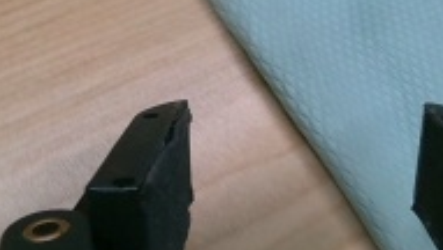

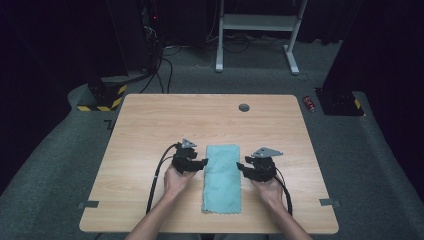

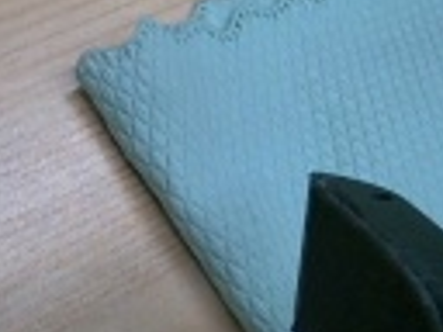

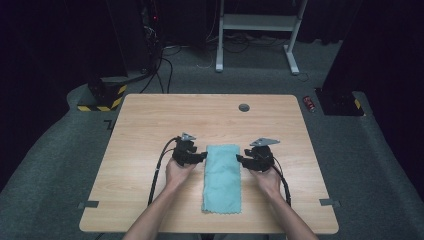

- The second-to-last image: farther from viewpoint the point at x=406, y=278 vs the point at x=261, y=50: the point at x=261, y=50
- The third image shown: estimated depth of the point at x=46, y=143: 130mm
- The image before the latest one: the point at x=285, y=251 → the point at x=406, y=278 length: 53mm
